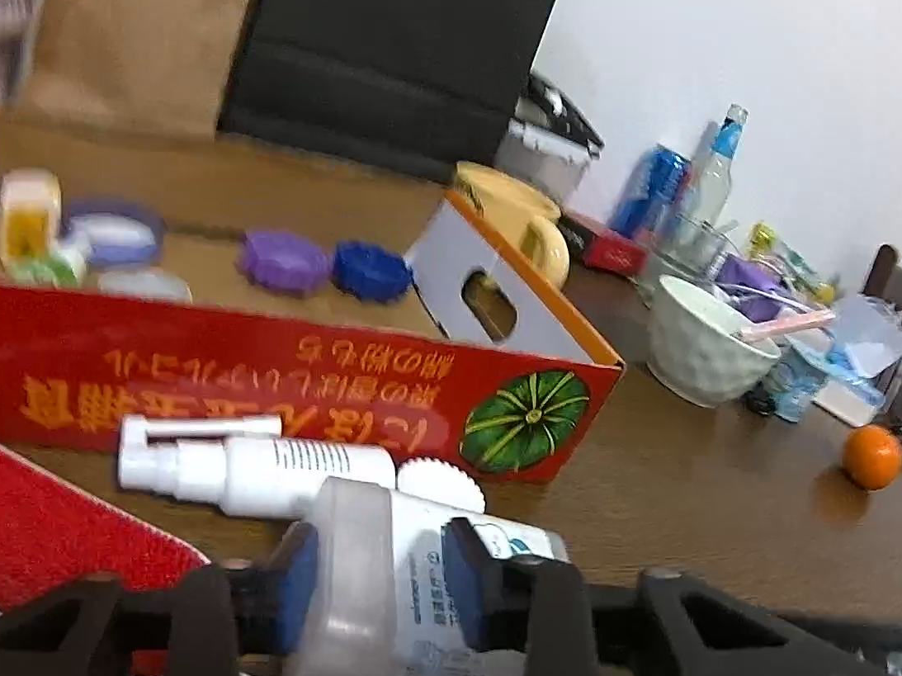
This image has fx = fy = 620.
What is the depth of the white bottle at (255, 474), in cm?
21.6
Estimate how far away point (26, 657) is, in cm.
6.4
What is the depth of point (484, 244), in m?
0.381
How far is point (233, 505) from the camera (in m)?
0.203
